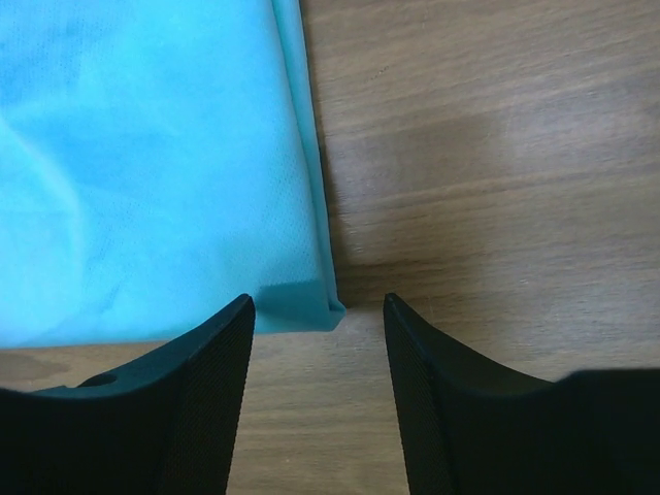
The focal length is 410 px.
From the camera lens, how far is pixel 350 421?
0.598 feet

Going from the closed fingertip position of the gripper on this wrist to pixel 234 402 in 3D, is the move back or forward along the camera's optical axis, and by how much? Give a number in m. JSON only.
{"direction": "back", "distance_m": 0.033}

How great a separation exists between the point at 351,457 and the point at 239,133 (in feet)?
0.492

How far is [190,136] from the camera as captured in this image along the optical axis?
154 mm

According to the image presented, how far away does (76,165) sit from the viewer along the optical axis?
6.70 inches

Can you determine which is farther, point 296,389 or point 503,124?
point 296,389

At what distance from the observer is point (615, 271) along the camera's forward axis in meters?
0.140

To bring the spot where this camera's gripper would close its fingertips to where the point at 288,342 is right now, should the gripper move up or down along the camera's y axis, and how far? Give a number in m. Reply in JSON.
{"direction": "down", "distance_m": 0.023}

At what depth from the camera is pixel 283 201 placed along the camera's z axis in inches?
5.81

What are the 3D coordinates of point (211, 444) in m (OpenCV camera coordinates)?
(-0.029, 0.046, 0.095)

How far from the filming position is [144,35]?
0.152 m

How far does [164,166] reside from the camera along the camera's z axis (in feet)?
0.521

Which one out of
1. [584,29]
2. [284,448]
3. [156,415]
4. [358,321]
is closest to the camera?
[156,415]

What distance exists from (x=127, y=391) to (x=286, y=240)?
90mm

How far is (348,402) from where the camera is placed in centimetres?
18.1

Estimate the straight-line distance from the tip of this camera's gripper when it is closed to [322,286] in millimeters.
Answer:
7

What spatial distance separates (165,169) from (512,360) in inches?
6.09

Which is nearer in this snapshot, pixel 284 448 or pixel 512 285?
pixel 512 285

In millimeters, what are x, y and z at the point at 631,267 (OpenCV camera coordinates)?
(103, 6, 138)

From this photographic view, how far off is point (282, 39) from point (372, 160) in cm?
5.4

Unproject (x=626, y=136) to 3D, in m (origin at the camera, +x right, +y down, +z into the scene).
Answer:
(0.096, -0.037, 0.131)

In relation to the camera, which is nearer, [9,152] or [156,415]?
[156,415]

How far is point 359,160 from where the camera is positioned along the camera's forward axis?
0.515ft

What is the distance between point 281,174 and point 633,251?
0.410 feet

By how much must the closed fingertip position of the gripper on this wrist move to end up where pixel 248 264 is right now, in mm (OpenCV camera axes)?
(-26, -14, 6)

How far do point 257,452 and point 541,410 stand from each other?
0.621 ft

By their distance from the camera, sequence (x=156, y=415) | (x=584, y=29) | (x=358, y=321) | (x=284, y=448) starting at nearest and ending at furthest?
(x=156, y=415) < (x=584, y=29) < (x=358, y=321) < (x=284, y=448)
